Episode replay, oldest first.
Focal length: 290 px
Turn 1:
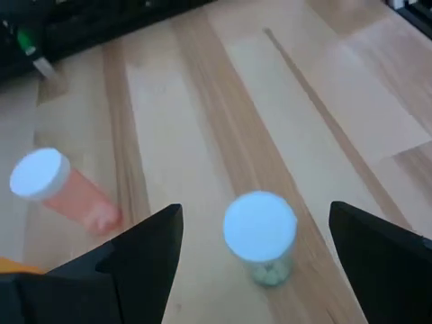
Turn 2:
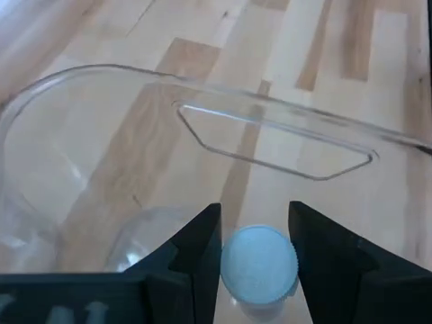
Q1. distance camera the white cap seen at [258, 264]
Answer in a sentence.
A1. The distance from the camera to the white cap seen at [258, 264] is 8.7 cm.

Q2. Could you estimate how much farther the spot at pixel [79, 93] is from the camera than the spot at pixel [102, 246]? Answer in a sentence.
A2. The distance from the camera to the spot at pixel [79, 93] minus the distance to the spot at pixel [102, 246] comes out to 6.0 cm.

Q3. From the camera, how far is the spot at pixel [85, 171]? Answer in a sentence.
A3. The camera is separated from the spot at pixel [85, 171] by 20.4 cm.

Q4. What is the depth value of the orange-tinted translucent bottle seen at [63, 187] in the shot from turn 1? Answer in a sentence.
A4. The orange-tinted translucent bottle seen at [63, 187] in the shot from turn 1 lies at roughly 14.3 cm from the camera.

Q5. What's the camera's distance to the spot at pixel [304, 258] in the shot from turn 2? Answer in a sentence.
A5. Along the camera's viewing axis, the spot at pixel [304, 258] in the shot from turn 2 is 8.6 cm out.

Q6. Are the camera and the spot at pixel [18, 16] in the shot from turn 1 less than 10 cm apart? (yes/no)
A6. No

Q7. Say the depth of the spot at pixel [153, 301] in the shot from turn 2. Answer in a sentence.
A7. The z-distance from the camera to the spot at pixel [153, 301] in the shot from turn 2 is 4.1 cm.

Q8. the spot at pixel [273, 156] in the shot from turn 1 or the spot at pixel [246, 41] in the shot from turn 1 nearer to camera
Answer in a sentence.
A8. Between the spot at pixel [273, 156] in the shot from turn 1 and the spot at pixel [246, 41] in the shot from turn 1, the lens is nearest to the spot at pixel [273, 156] in the shot from turn 1.

